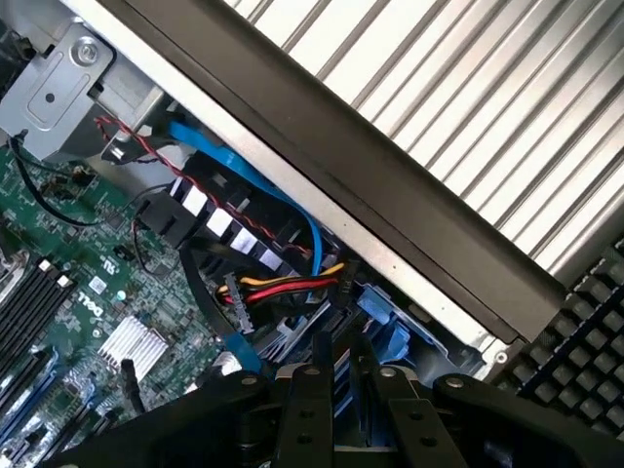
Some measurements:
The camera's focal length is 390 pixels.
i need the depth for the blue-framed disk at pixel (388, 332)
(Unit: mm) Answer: About 212 millimetres.
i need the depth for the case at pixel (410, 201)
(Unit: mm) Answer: About 165 millimetres.
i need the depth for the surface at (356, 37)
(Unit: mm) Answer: About 336 millimetres.
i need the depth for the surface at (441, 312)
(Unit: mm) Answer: About 168 millimetres.
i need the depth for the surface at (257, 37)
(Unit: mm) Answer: About 172 millimetres.
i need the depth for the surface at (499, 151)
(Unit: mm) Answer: About 336 millimetres.
